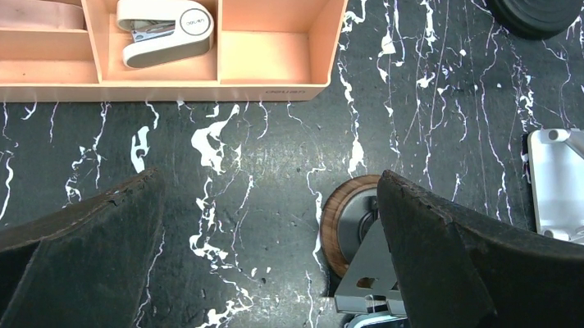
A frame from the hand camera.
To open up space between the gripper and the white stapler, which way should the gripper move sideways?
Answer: right
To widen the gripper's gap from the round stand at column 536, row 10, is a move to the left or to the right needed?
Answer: left
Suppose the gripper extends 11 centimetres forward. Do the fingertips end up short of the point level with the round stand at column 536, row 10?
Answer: yes
